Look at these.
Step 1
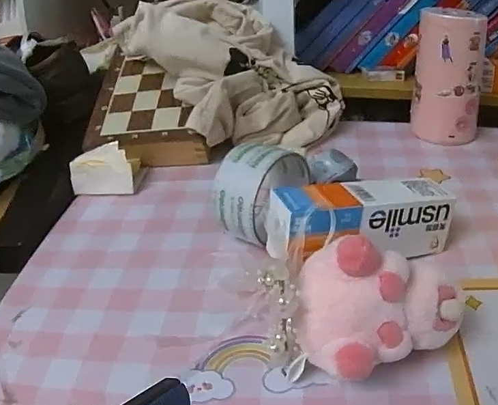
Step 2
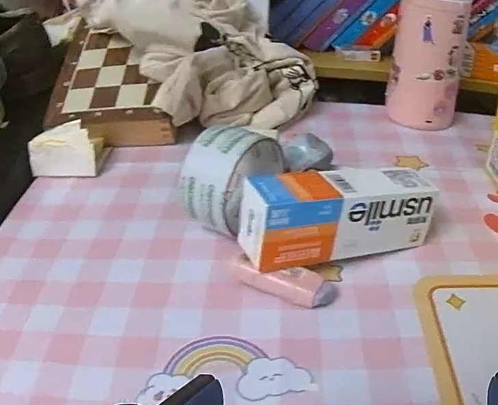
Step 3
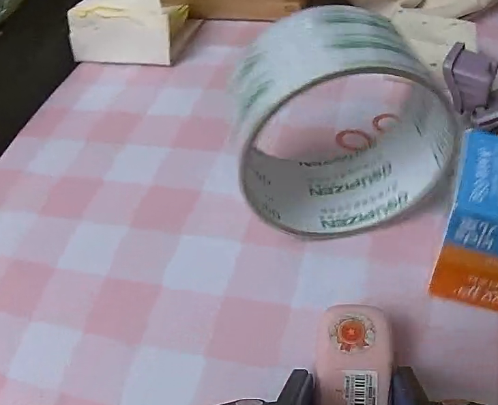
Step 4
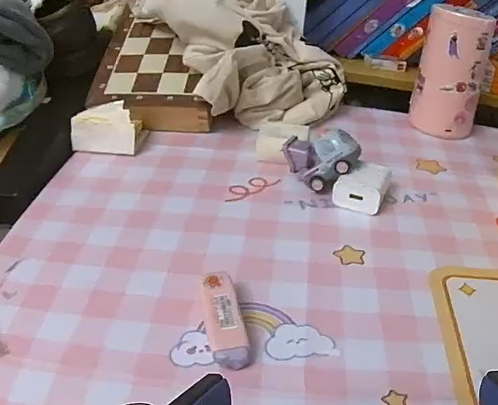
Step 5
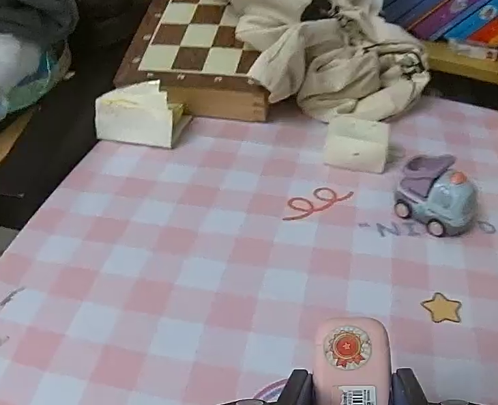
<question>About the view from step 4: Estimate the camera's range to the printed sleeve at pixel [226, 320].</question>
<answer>32.0 centimetres</answer>
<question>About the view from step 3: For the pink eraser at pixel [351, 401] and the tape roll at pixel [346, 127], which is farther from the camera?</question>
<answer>The tape roll</answer>
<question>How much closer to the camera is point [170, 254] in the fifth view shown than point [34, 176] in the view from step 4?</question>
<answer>15.7 centimetres</answer>
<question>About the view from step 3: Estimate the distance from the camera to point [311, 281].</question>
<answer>19.7 centimetres</answer>
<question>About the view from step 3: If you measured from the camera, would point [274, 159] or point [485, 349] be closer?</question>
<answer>Point [485, 349]</answer>
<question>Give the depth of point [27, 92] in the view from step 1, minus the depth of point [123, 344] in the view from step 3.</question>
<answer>35.7 centimetres</answer>
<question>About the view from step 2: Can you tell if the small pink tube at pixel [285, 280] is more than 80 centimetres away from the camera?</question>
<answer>No</answer>
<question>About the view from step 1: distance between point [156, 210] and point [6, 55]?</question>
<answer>27.2 centimetres</answer>
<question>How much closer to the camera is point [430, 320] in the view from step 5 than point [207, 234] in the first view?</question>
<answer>18.0 centimetres</answer>
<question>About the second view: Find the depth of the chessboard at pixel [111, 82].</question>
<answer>55.3 centimetres</answer>
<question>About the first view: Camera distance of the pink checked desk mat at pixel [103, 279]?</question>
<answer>42.4 centimetres</answer>
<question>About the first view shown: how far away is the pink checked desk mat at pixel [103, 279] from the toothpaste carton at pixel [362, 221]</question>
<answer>22.3 centimetres</answer>
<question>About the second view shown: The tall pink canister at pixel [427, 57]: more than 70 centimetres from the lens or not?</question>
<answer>No</answer>
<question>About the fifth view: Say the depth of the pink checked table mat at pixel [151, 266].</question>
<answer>32.8 centimetres</answer>
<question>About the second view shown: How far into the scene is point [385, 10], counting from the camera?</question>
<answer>67.1 centimetres</answer>
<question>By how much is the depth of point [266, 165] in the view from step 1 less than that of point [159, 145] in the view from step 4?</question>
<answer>17.0 centimetres</answer>
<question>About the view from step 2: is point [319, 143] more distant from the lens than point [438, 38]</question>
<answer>No</answer>
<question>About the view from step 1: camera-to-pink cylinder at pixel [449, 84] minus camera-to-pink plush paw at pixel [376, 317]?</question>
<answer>28.6 centimetres</answer>
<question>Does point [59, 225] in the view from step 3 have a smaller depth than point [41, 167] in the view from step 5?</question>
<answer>Yes</answer>
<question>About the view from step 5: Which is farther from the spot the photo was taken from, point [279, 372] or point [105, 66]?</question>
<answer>Point [105, 66]</answer>
